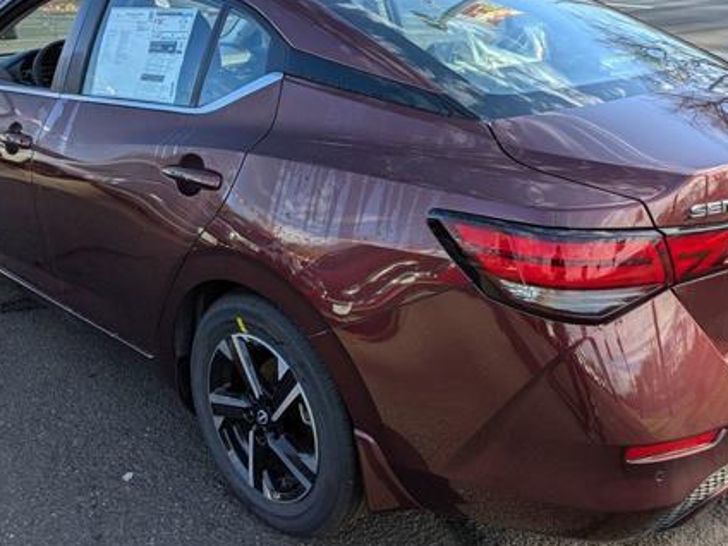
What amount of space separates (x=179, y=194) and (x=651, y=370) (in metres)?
1.44

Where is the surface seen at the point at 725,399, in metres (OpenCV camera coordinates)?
(0.82, 0.28, 1.91)

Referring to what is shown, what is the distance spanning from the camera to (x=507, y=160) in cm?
191

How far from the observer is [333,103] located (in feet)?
7.29

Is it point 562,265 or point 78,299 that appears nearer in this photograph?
point 562,265

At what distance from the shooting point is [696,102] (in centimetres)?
229

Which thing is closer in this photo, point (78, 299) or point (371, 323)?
point (371, 323)

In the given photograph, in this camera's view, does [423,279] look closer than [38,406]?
Yes

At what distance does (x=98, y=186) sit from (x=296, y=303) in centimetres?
101

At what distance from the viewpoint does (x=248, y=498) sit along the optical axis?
2.66 m

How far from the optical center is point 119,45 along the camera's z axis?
9.61 feet

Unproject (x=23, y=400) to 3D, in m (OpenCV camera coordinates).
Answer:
(-1.35, 0.50, 3.36)

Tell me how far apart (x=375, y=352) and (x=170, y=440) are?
1344 mm

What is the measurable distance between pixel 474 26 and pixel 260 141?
835mm

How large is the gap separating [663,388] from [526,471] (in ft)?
1.19

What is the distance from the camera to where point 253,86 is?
2436 mm

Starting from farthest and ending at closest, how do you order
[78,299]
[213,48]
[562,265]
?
[78,299] → [213,48] → [562,265]

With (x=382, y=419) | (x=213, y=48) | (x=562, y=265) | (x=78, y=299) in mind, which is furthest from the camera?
(x=78, y=299)

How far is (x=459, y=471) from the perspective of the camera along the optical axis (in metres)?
2.04

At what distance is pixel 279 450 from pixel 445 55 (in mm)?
1259

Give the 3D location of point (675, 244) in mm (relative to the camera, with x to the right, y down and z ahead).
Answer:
(666, -61, 1797)

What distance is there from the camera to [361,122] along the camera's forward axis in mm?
2145

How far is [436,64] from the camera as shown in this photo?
2.27 meters
